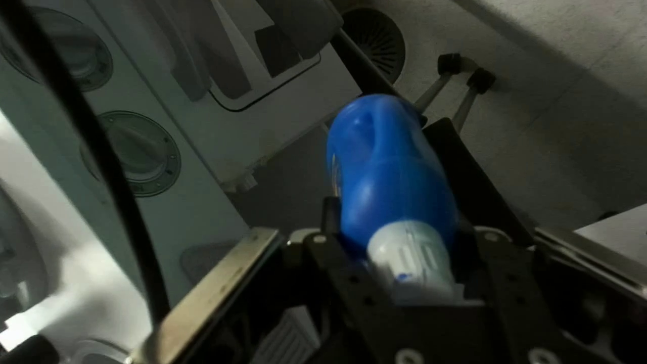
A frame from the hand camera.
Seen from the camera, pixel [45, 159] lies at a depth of 18 cm.
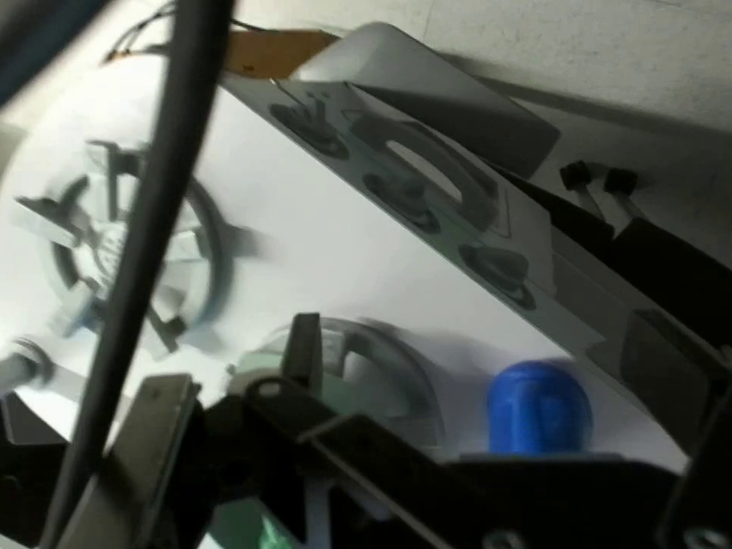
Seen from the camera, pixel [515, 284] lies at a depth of 33 cm.
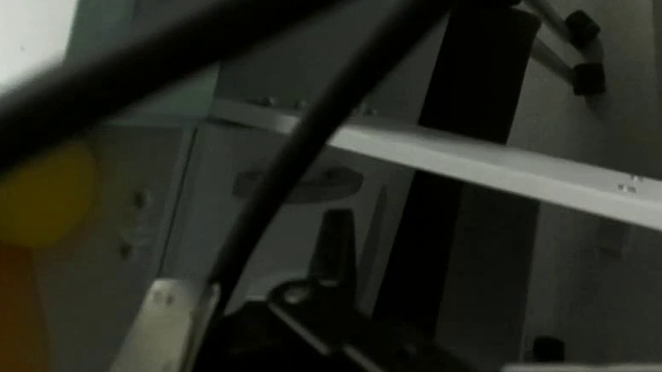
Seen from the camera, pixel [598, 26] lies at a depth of 98 cm.
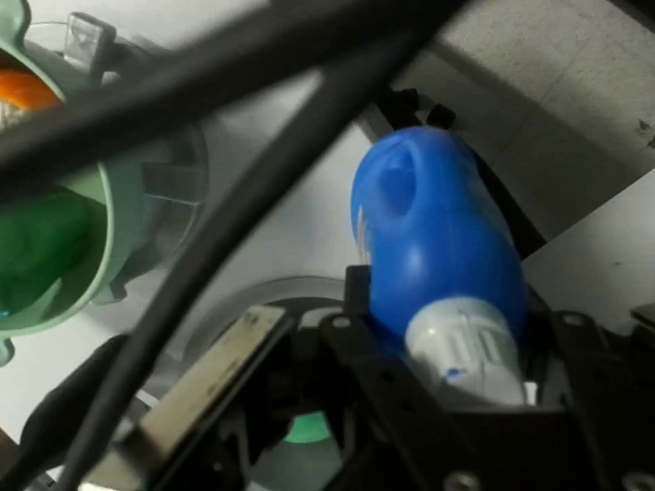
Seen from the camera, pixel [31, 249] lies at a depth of 20 cm.
